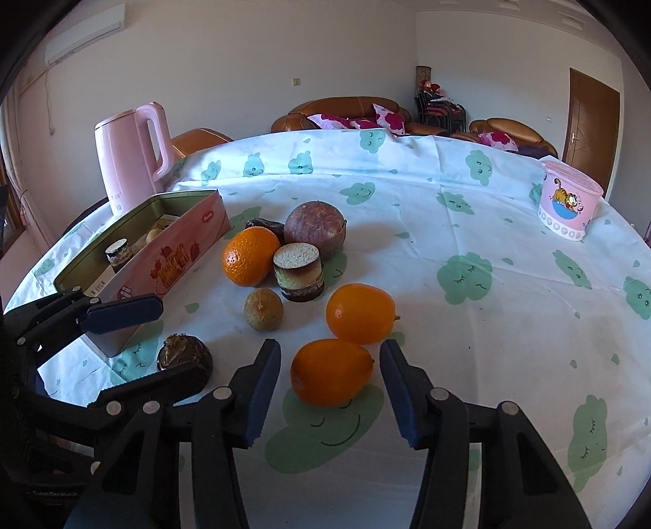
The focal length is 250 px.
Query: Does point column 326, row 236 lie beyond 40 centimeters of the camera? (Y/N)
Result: N.
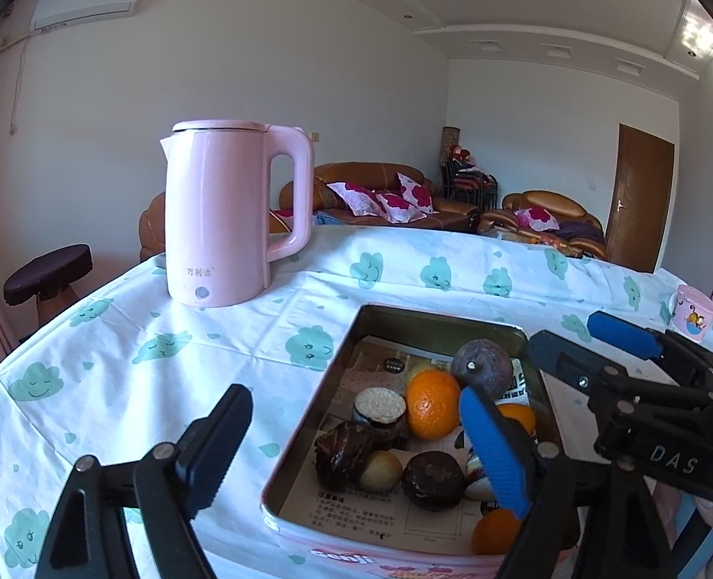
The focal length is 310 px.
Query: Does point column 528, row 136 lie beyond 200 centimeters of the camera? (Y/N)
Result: Y.
